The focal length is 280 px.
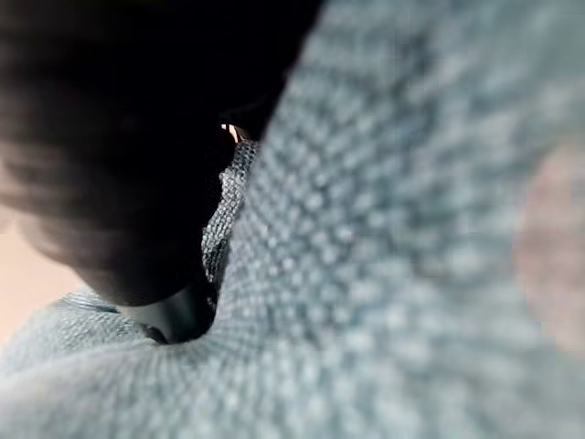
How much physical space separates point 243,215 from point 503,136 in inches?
1.03

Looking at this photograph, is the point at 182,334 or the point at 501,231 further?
the point at 182,334

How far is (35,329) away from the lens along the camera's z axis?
0.08 meters

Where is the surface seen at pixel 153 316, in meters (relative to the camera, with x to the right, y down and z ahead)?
(-0.029, 0.019, 0.060)

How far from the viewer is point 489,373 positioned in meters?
0.02

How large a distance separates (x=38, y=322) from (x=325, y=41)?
10.7cm

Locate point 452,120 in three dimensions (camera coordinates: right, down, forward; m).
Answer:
(0.012, -0.008, 0.019)

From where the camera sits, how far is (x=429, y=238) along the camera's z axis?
0.02 meters

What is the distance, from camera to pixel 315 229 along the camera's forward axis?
2.8cm

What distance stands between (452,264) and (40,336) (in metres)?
0.11

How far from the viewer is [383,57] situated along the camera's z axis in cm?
2.3

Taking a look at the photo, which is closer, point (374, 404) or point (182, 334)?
point (374, 404)

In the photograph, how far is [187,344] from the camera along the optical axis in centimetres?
5.5

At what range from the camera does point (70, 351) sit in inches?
4.16

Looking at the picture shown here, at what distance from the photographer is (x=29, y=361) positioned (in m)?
0.09

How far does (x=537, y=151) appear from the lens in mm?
18

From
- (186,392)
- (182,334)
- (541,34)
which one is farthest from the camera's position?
(182,334)

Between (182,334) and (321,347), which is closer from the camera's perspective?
(321,347)

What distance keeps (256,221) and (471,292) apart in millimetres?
23

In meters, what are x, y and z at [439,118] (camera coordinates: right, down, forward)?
(0.012, -0.009, 0.021)

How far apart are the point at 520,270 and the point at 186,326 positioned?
72mm

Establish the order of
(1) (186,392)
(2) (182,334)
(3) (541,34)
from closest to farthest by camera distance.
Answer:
1. (3) (541,34)
2. (1) (186,392)
3. (2) (182,334)
